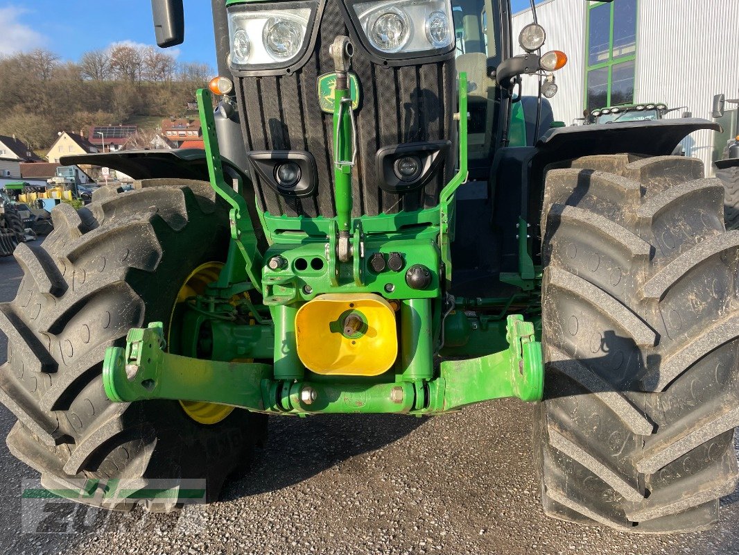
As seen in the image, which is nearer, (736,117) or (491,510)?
(491,510)

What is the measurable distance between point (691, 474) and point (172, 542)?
1996 mm

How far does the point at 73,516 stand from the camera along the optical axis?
252cm

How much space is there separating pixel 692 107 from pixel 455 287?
1487 cm

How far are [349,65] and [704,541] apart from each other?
7.61 feet

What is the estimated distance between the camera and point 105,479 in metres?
2.10

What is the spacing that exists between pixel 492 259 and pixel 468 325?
30.6 inches

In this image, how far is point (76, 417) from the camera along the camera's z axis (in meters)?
1.98

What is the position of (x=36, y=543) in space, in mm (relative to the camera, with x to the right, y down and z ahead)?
(-1408, 1124, 2336)

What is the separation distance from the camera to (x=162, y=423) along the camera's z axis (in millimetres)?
2170

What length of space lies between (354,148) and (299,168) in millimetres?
367

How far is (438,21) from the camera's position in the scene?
83.0 inches

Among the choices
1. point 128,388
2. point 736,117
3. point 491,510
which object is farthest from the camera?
point 736,117

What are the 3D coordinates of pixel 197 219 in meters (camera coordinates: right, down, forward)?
(-0.74, -0.25, 2.39)

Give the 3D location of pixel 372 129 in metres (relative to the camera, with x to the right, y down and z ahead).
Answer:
(0.01, -0.59, 2.22)

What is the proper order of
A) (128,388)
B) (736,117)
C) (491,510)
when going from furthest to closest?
1. (736,117)
2. (491,510)
3. (128,388)

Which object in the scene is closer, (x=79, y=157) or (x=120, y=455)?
(x=120, y=455)

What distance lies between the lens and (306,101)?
221cm

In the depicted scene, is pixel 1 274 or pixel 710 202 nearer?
pixel 710 202

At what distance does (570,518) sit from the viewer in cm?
194

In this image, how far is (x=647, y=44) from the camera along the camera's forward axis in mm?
15164

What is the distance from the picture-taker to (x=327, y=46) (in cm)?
209

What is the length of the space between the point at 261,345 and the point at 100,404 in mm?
677
